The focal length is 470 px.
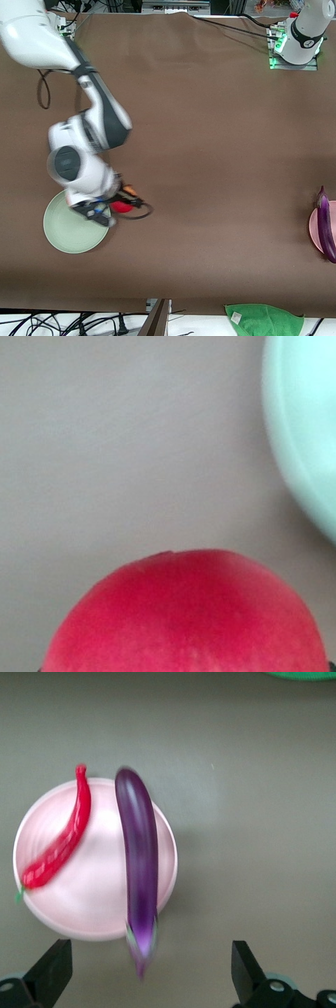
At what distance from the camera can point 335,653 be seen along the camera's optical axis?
285mm

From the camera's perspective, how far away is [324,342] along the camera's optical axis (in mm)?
237

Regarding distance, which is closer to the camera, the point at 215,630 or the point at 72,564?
the point at 215,630

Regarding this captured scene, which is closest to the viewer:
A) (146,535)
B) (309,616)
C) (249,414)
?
(309,616)

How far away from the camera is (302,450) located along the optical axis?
247 mm

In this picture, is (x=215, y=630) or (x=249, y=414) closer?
(x=215, y=630)

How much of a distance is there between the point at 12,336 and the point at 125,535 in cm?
13.9

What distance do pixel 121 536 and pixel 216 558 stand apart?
0.592ft

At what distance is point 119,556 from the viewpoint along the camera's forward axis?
311 mm

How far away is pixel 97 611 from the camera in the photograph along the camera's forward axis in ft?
0.395

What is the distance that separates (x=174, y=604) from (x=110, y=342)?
0.208m

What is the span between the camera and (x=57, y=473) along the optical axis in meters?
0.310

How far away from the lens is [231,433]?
272 millimetres

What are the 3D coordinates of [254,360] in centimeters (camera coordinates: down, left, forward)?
(-8.0, -4.8, 25.8)

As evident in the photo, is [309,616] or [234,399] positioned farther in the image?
[234,399]

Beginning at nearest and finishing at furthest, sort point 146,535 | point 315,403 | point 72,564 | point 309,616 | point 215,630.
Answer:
point 215,630 < point 309,616 < point 315,403 < point 146,535 < point 72,564

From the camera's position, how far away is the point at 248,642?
0.105 meters

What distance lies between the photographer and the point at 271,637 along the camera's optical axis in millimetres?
108

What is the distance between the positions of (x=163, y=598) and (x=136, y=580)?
0.040ft

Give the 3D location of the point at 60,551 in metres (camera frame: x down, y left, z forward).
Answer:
(0.032, 0.071, 0.323)

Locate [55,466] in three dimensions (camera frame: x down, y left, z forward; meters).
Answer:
(-0.024, 0.071, 0.309)

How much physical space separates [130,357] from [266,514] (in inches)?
4.82
